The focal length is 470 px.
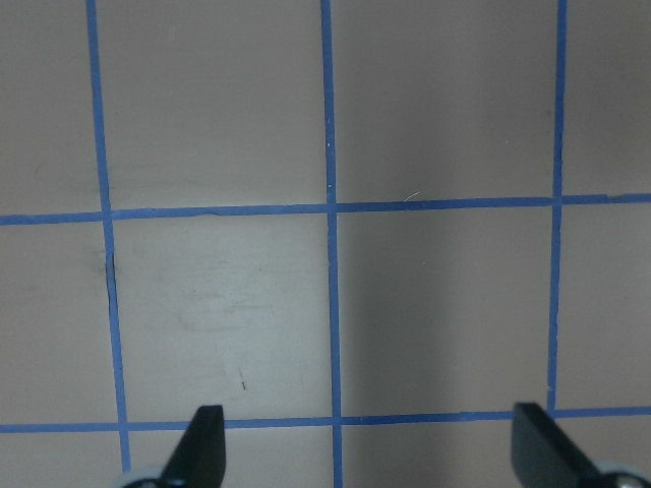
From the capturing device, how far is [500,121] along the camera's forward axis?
493mm

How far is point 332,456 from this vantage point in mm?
534

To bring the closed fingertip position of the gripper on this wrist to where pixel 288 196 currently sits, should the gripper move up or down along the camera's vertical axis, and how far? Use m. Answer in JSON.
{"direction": "up", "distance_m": 0.108}

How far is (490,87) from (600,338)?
29.9cm

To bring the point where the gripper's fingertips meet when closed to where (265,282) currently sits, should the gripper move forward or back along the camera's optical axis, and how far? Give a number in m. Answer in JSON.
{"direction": "forward", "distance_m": 0.352}

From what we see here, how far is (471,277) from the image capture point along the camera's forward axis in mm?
511

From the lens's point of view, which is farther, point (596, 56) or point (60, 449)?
point (60, 449)

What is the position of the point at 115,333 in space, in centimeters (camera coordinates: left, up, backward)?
(23.6, -10.0, -51.8)

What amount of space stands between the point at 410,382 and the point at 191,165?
33.6 cm

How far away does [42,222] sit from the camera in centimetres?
50.4

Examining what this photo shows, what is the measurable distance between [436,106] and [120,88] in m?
0.330

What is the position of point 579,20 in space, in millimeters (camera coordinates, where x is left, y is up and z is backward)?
(-257, 229, -482)

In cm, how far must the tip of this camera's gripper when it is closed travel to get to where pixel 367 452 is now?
41.5

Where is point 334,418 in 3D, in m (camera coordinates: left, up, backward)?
(-0.005, -0.197, -0.529)

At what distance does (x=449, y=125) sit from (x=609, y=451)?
0.412 metres

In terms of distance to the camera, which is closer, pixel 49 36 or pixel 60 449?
pixel 49 36

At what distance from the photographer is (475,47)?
485mm

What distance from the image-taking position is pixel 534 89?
0.490m

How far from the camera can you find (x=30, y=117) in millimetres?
492

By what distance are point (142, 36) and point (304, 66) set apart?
0.554 feet

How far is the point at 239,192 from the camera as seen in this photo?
0.501 m

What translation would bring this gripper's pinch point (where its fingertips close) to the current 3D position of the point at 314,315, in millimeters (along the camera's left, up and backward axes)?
(28, -21, -356)

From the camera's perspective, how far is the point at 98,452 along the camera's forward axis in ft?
1.749

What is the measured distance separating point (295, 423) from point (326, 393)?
1.92 inches

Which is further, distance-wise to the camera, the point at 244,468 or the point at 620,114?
the point at 244,468
